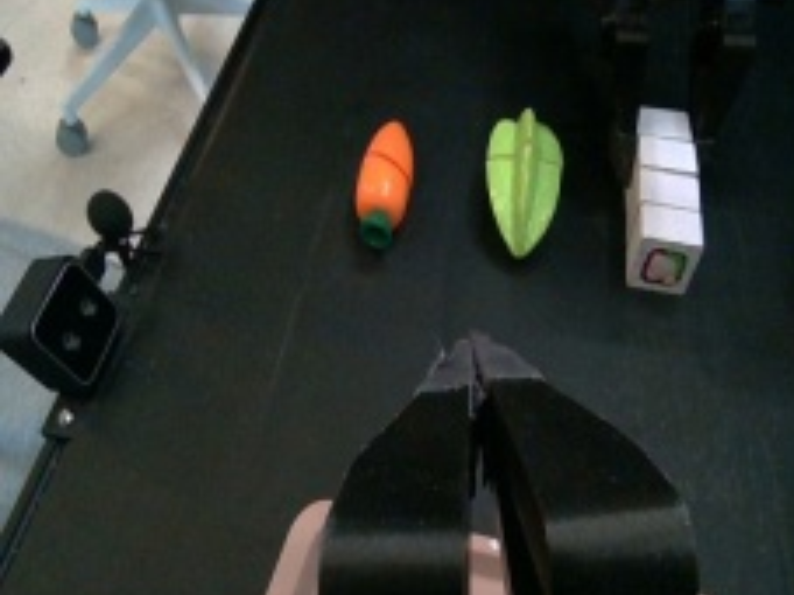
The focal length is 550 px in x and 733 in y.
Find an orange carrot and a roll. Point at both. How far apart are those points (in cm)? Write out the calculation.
Orange carrot: at (386, 173), depth ≈ 34.7 cm
Roll: at (666, 201), depth ≈ 32.0 cm
Gap in the image plane ≈ 16.7 cm
Depth gap = 34.7 - 32.0 = 2.7 cm
Distance = √(gap in the image plane² + depth gap²) = √(16.7² + 2.7²) = 16.9 cm
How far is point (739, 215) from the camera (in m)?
0.367
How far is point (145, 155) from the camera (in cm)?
133.3
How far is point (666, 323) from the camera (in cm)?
32.6
